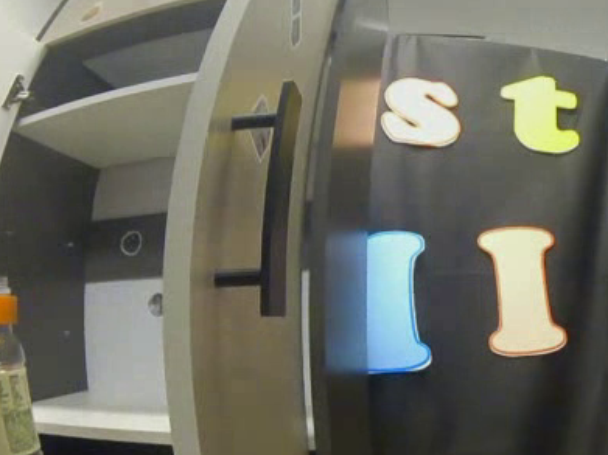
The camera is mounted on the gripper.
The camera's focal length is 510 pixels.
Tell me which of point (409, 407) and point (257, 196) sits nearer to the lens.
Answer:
It's point (257, 196).
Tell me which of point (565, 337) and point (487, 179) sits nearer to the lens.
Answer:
It's point (565, 337).
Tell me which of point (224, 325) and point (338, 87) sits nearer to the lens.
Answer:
It's point (224, 325).
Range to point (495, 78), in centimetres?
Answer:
Around 115.4 cm.
